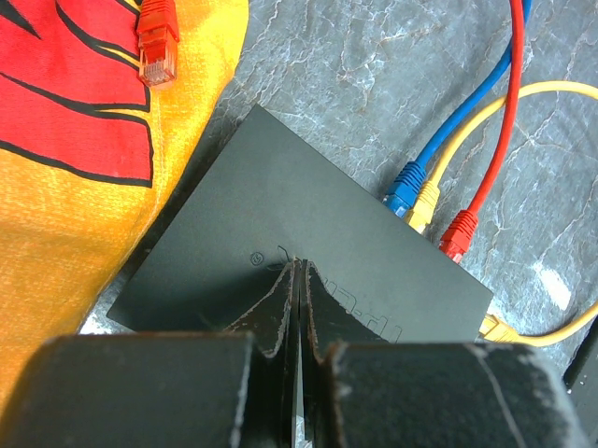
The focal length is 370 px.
Which has the larger distance to the camera, the spot at pixel (70, 148) or the spot at pixel (237, 173)?
1) the spot at pixel (70, 148) 2) the spot at pixel (237, 173)

2

What's the depth to the spot at pixel (46, 19)?
1) 16.9 cm 2) 10.8 cm

2

So is the spot at pixel (74, 78) further from the camera than 8.7 cm, would you say?
1) No 2) Yes

2

is the spot at pixel (101, 256) nearer to camera compared to the spot at pixel (331, 230)
1) No 2) Yes

2

Estimate depth: the spot at pixel (266, 285).
1) 36.3 cm 2) 23.1 cm 3) 14.8 cm 4) 56.8 cm

3

What distance is there between the spot at pixel (70, 148) and the spot at pixel (237, 173)?
1) 5.7 cm 2) 2.9 cm 3) 22.6 cm 4) 11.4 cm

1

